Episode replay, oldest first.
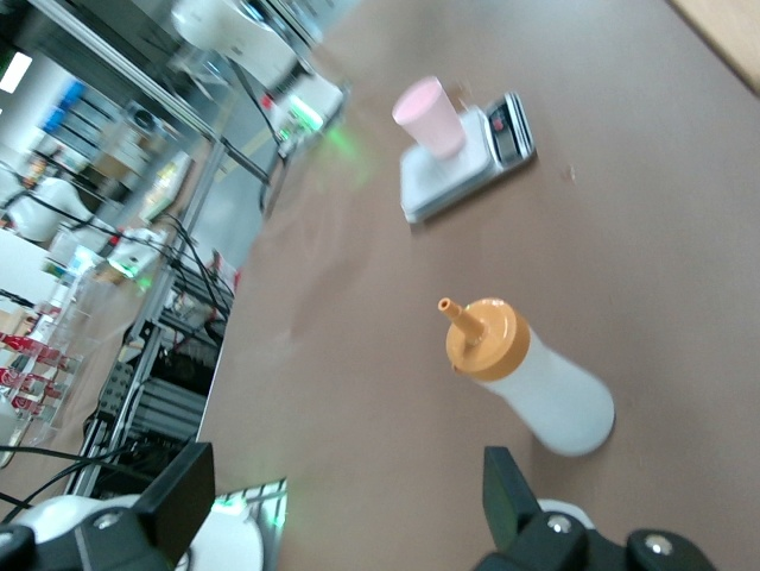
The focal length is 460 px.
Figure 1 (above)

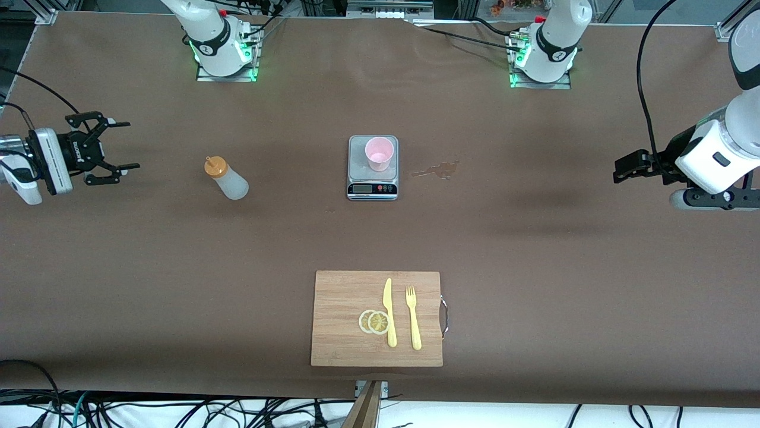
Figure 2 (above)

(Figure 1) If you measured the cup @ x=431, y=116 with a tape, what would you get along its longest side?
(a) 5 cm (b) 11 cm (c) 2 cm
b
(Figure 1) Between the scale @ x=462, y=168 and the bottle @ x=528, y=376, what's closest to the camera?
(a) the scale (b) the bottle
b
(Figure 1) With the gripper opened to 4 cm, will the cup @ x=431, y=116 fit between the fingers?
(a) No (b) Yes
a
